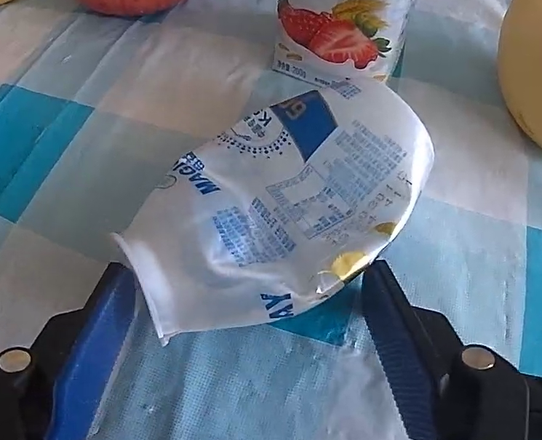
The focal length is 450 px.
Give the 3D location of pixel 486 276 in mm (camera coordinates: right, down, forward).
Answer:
(69, 20, 132)

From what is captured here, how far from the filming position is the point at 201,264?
4.15 inches

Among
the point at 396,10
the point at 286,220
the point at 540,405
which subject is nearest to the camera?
the point at 540,405

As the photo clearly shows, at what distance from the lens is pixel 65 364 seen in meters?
0.076

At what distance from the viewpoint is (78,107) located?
0.163m

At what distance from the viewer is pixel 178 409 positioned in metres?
0.111

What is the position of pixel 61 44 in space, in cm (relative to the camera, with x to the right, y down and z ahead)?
(-9.9, -8.1, 18.3)

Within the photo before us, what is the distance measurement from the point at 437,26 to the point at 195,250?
16.8cm

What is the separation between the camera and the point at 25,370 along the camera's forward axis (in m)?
0.071

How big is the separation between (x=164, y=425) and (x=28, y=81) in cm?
15.2

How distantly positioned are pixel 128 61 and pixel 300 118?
0.098 m

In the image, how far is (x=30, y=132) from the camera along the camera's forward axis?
0.156 meters

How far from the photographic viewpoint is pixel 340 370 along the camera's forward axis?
11.8 centimetres

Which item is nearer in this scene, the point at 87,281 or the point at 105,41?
the point at 87,281

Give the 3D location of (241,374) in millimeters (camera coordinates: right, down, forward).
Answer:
(-7, 42, 116)

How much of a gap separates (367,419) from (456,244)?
0.062 meters

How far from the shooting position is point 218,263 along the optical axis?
105 millimetres

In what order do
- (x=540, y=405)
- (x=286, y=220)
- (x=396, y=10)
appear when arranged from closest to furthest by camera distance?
(x=540, y=405), (x=286, y=220), (x=396, y=10)

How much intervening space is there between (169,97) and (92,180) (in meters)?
0.046

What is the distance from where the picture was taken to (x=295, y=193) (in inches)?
4.44

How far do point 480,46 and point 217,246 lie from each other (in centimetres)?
16.7

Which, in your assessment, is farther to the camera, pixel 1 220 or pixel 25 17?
pixel 25 17
